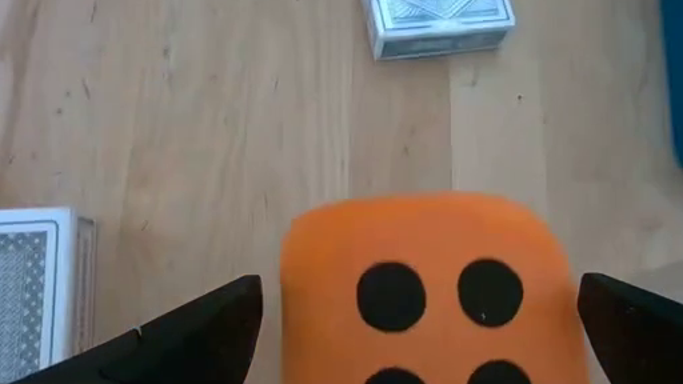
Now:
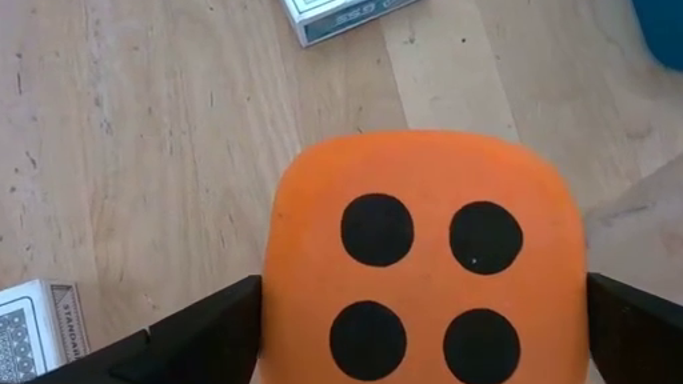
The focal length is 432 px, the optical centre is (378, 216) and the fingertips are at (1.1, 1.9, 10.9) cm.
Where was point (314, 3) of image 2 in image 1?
[399, 24]
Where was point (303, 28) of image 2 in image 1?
[382, 44]
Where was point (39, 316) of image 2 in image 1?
[61, 244]
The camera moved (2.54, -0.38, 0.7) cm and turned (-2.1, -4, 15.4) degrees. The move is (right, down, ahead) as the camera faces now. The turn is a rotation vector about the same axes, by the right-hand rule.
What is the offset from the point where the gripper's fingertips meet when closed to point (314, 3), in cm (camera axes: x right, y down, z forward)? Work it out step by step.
In image 1: (399, 24)
Lens distortion: small
Without the rotation = (399, 24) rotated by (2.1, 4, -15.4) degrees = (375, 2)
Disparity in x = 375 - 314 = 61 px
Pixels from centre = 375 - 378 = -3 px
Depth = (focal length × move right - pixels from centre × move ahead) / disparity = (432 × 2.54 - (-3) × 0.7) / 61 = (1097.28 - (-2.1)) / 61 = 1099.38 / 61 = 18.0 cm
Right of the camera = (x - centre x) × depth / focal length = (314 - 378) × 18.0 / 432 = -2.7 cm
Down from the camera = (y - centre y) × depth / focal length = (3 - 216) × 18.0 / 432 = -8.9 cm
Offset = (right, down, depth) - fingertips = (-2.7, -8.9, 18.0) - (1.1, 1.9, 10.9) = (-3.8, -10.8, 7.1) cm
Would closing now pinch that exact spot? no
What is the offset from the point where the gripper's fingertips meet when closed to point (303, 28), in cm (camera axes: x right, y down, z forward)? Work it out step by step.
In image 1: (382, 44)
Lens distortion: small
Without the rotation = (382, 44) rotated by (2.1, 4, -15.4) degrees = (363, 27)
Disparity in x = 363 - 303 = 60 px
Pixels from centre = 363 - 378 = -15 px
Depth = (focal length × move right - pixels from centre × move ahead) / disparity = (432 × 2.54 - (-15) × 0.7) / 60 = (1097.28 - (-10.5)) / 60 = 1107.78 / 60 = 18.5 cm
Right of the camera = (x - centre x) × depth / focal length = (303 - 378) × 18.5 / 432 = -3.2 cm
Down from the camera = (y - centre y) × depth / focal length = (28 - 216) × 18.5 / 432 = -8.1 cm
Offset = (right, down, depth) - fingertips = (-3.2, -8.1, 18.5) - (1.1, 1.9, 10.9) = (-4.3, -10.0, 7.6) cm
Would closing now pinch that exact spot? no
